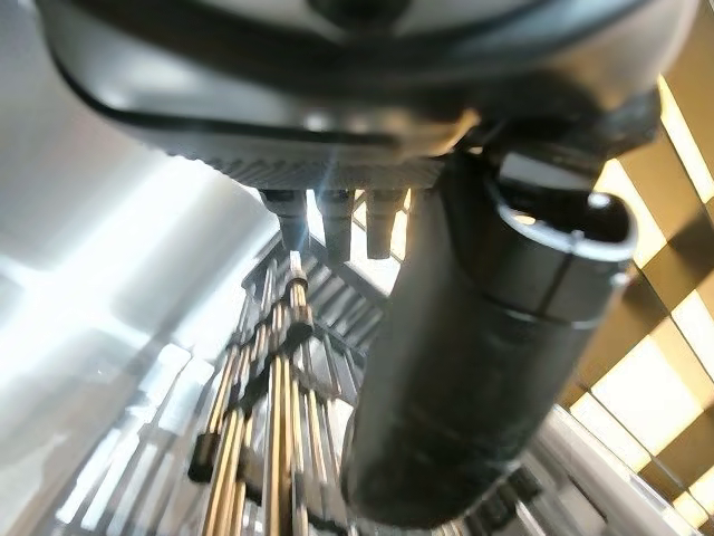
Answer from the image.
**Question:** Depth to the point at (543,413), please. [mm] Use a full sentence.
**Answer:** The point at (543,413) sits 66 mm from the camera.

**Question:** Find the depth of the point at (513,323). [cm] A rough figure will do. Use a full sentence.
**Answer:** The point at (513,323) is at a depth of 5 cm.

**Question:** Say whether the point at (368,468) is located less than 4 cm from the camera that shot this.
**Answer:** No

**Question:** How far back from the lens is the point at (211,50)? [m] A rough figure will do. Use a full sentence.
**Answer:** From the lens, the point at (211,50) is about 0.04 m away.

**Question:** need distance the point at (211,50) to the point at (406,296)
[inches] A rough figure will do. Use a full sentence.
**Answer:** In the real scene, the point at (211,50) and the point at (406,296) are separated by 2 in, point to point.

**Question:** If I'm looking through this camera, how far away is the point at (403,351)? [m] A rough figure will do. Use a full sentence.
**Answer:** From where the picture was taken, the point at (403,351) is about 0.07 m away.

